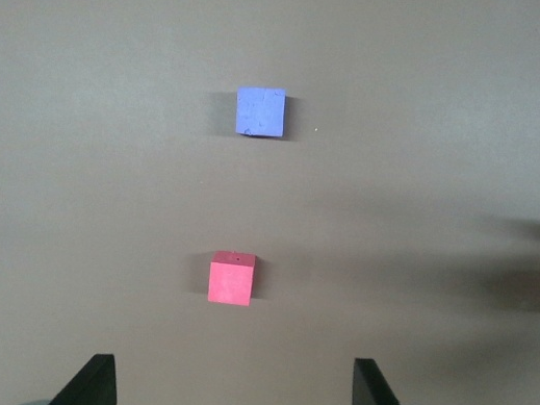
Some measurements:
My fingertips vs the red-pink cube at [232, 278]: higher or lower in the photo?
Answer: Lower.
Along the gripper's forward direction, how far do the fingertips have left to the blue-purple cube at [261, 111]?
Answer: 37.2 centimetres.
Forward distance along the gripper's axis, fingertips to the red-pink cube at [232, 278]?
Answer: 40.3 centimetres.
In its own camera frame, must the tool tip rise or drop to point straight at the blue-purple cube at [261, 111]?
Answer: Up.
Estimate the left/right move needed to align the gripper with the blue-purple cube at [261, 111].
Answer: 1.1 centimetres right.
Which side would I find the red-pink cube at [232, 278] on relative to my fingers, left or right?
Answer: Left.
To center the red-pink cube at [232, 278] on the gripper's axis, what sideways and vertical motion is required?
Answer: 2.9 centimetres left, then 4.4 centimetres down.
